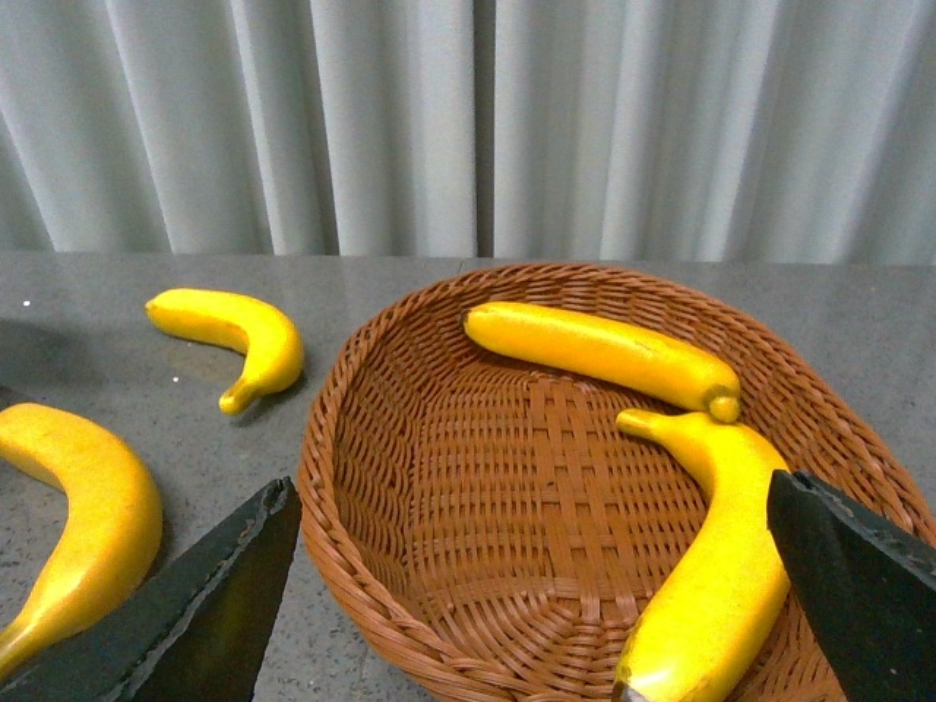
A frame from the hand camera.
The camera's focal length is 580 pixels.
**Question:** Determine how far the end effector tips are from the smooth bright-yellow banana at (648, 361).
A: 0.512 m
B: 0.942 m
C: 1.734 m
D: 0.278 m
**Answer:** D

**Question:** How far must the jaws travel forward to reach the level of the brown woven wicker basket at (495, 534)?
A: 0.128 m
B: 0.082 m
C: 0.052 m
**Answer:** A

**Question:** In the wrist-mounted camera's picture, how far above or below the tool's aim does the brown woven wicker basket at (495, 534) appear?
A: 0.148 m down
B: 0.148 m up
**Answer:** A

